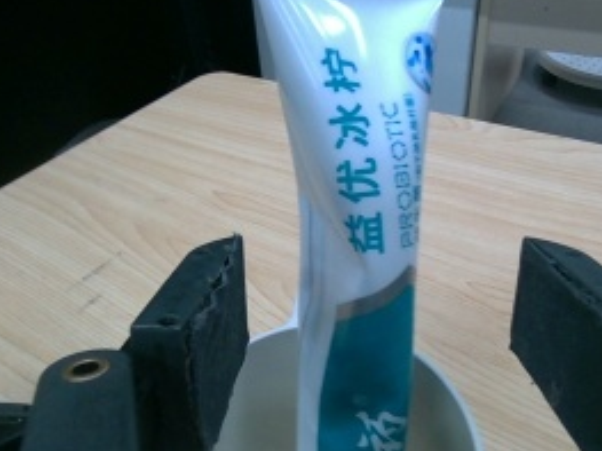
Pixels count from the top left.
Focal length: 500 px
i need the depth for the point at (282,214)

Roughly 341 mm.

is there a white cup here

Yep.

